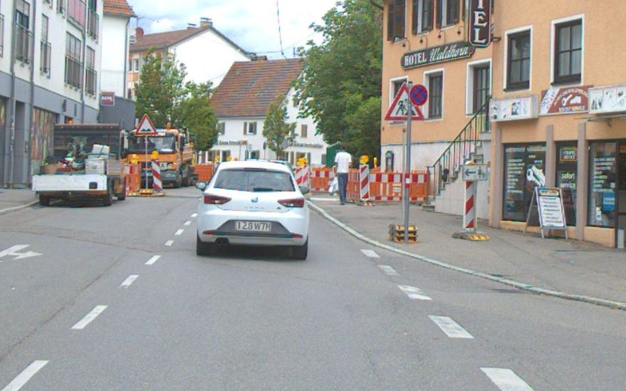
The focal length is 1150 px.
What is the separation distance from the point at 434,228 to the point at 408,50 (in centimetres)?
1385

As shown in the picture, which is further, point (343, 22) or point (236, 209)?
point (343, 22)

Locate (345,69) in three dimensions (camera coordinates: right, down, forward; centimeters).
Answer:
(154, -572, 5444)

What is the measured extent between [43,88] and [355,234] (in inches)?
976

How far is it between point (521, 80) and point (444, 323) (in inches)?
663

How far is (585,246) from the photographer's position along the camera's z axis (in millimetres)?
23120

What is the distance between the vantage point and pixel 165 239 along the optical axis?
2144cm

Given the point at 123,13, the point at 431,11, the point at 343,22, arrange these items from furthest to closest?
the point at 123,13
the point at 343,22
the point at 431,11

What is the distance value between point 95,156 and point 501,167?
1200 cm

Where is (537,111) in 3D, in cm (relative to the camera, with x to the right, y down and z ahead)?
(504, -181, 2578)

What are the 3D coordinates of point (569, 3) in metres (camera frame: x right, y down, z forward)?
(5.56, -3.96, 24.78)

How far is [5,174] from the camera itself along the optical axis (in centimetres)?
4096

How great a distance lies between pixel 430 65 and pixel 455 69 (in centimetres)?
167

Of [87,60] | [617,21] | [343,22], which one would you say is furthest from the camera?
[87,60]

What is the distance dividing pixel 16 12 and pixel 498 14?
67.3 feet

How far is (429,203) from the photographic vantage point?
122 feet

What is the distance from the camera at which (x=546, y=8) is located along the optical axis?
25660 millimetres

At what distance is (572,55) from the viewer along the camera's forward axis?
81.9ft

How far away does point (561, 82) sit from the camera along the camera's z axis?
82.0 ft

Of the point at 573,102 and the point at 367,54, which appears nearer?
the point at 573,102

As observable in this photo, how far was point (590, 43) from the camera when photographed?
78.9 ft

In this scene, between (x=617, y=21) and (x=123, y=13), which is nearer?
(x=617, y=21)

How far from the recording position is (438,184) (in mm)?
37414
